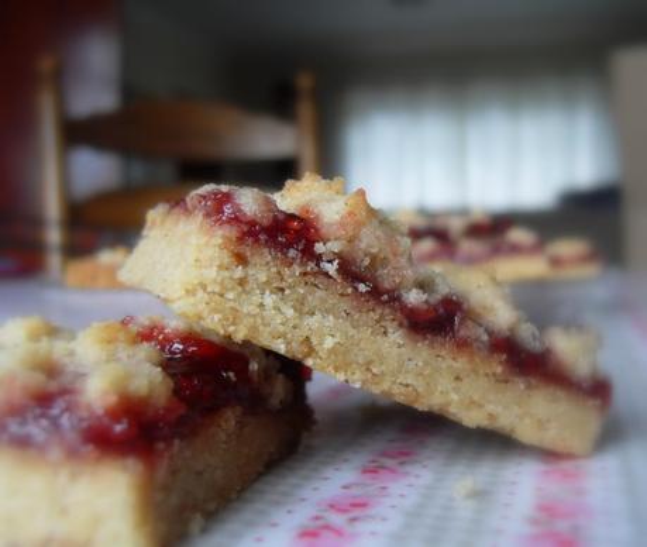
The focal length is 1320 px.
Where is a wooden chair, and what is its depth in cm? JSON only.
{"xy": [158, 141], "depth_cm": 197.3}
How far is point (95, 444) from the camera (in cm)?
76.8
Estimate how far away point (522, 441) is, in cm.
90.7
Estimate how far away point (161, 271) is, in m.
0.885
